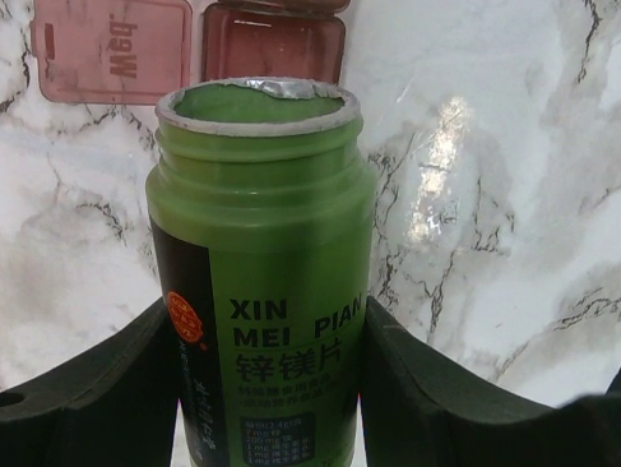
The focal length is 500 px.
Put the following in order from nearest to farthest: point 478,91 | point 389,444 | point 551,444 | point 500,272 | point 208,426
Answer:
point 551,444 < point 389,444 < point 208,426 < point 478,91 < point 500,272

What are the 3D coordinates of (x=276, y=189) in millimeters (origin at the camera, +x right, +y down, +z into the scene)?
(-6, -8, 88)

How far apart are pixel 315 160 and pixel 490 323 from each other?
132mm

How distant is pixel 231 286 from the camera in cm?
9.4

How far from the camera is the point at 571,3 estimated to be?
0.150m

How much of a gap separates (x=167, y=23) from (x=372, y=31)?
6.2 centimetres

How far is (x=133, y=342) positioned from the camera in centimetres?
10.0

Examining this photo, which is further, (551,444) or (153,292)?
(153,292)

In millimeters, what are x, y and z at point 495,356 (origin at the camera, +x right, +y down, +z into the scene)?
(73, 49, 198)

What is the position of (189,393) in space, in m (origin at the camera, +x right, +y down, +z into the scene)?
(-0.029, 0.038, 0.116)

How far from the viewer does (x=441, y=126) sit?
6.48 inches

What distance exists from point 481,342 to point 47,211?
0.171 m

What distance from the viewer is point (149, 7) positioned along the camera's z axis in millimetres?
126

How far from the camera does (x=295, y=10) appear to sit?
0.132 m

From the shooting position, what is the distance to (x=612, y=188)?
0.171 m

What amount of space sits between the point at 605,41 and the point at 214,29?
11.7cm

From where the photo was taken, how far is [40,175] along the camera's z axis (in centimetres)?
17.4

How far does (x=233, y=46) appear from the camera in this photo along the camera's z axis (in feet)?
0.451

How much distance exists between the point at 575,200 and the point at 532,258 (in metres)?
0.024

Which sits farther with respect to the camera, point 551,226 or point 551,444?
point 551,226

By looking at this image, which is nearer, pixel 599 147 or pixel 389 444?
pixel 389 444

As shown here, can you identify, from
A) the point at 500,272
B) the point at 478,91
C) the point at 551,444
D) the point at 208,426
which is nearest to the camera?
the point at 551,444

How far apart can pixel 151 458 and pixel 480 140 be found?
134mm
